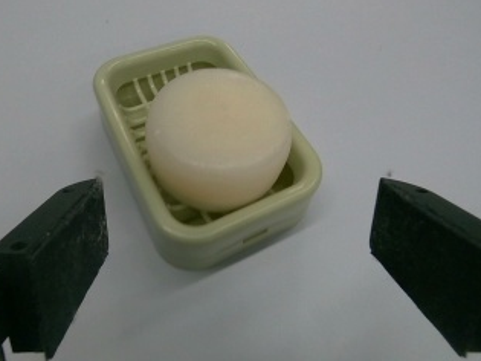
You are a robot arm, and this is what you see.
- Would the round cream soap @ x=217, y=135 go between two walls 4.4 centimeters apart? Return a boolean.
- false
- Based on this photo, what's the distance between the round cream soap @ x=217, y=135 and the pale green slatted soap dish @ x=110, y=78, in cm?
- roughly 7.9 centimeters
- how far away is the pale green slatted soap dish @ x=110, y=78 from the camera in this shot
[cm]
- Around 18.3 centimeters.
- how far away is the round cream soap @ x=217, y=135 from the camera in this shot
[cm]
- The depth is 14.3 centimeters.
